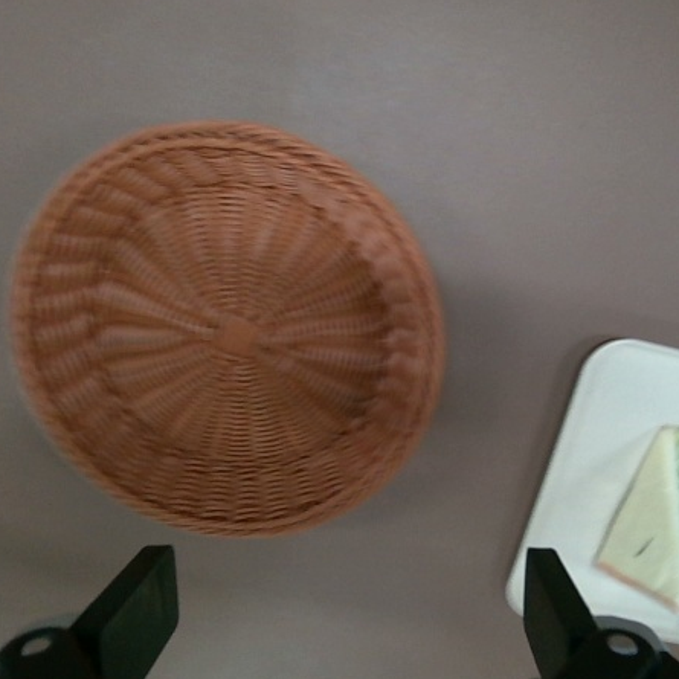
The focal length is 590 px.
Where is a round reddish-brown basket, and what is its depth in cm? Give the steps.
Pixel: (228, 321)
Opposite edges: (12, 328), (441, 328)
Apparent size = 441 - 12 = 429 px
Physical size ≈ 28.8 cm
Depth = focal length × physical size / apparent size = 590 × 28.8 / 429 = 39.6 cm
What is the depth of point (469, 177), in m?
0.430
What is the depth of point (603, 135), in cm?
42.6
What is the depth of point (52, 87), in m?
0.403
